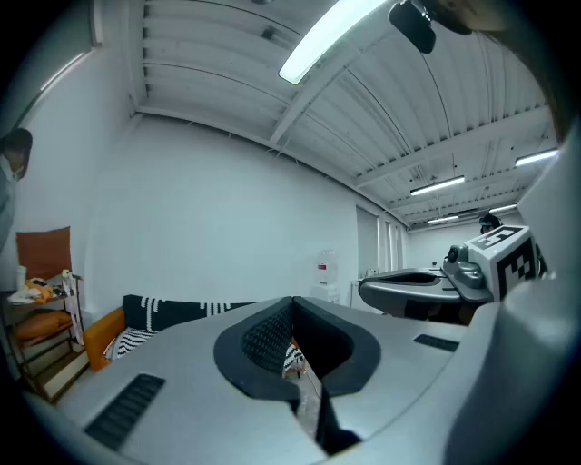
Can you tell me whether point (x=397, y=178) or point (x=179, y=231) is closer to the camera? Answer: point (x=179, y=231)
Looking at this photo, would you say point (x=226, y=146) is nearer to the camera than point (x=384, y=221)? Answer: yep
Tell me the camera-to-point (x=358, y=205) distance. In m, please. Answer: 3.21m
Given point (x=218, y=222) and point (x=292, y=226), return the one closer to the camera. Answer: point (x=218, y=222)
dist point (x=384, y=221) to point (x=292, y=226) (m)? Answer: 3.72m
